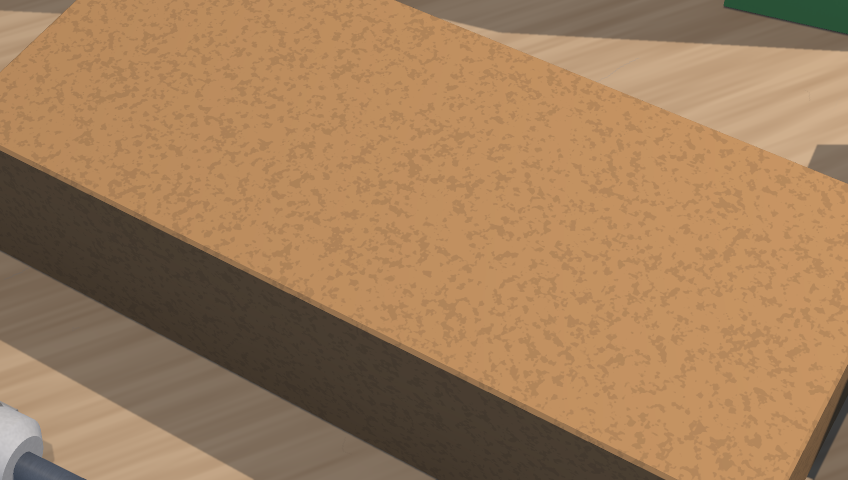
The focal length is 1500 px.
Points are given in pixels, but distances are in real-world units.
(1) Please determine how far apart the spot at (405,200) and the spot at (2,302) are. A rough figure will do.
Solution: 115 millimeters
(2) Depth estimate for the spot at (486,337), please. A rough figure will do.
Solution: 311 millimeters
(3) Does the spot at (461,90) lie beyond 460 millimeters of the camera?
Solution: No
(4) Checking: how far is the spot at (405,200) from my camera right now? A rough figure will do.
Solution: 333 millimeters
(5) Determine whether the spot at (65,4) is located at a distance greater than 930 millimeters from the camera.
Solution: No
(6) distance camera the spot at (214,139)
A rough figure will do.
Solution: 346 millimeters
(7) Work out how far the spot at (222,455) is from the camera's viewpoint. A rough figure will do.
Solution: 351 millimeters
